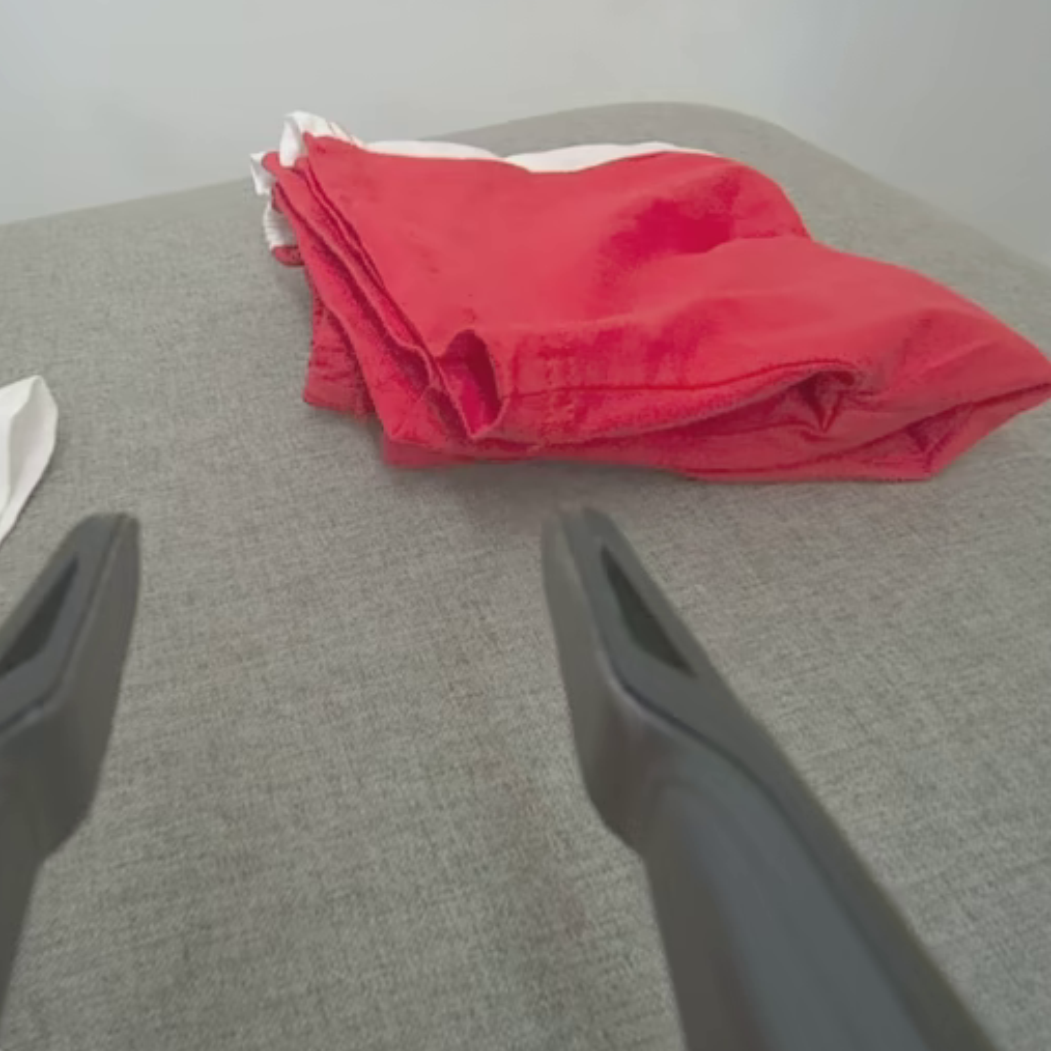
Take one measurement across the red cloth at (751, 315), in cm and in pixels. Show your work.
True span ≈ 15.7 cm
Edge pixels: (315, 299), (1007, 325)
Span in pixels = √((1007 − 315)² + (325 − 299)²) = 692 px
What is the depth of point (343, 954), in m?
0.161
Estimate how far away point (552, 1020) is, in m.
0.151
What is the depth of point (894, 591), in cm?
20.9
